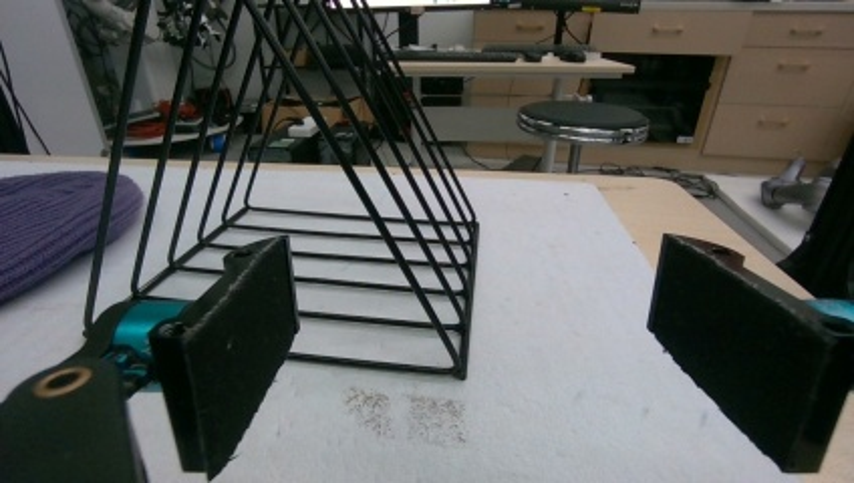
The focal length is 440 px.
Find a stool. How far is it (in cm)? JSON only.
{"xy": [583, 123], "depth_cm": 98.8}
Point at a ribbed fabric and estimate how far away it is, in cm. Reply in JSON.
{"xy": [49, 202], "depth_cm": 32.2}
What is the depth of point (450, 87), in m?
2.300
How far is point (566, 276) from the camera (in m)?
0.276
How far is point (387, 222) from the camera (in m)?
0.346
